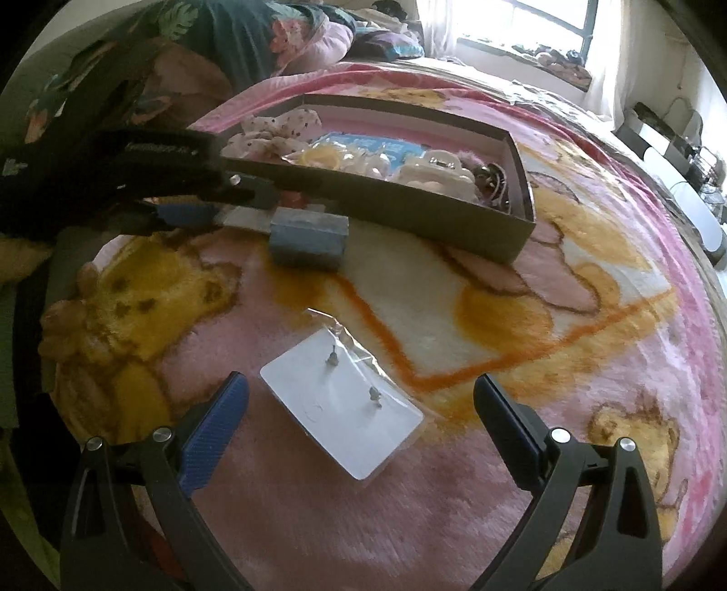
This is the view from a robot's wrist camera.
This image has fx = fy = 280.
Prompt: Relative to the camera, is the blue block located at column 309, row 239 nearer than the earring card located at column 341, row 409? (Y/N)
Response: N

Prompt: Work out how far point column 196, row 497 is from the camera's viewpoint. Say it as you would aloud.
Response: ninety-one millimetres

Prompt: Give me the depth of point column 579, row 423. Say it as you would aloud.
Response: one hundred twelve millimetres

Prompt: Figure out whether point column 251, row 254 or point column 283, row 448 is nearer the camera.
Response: point column 283, row 448

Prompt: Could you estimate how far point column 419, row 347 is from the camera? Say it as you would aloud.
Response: one hundred forty millimetres

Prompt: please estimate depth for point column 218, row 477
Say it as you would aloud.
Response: ninety-seven millimetres

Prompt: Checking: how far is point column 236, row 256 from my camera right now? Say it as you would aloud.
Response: one hundred seventy-three millimetres

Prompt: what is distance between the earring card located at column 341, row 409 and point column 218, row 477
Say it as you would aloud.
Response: seventy millimetres

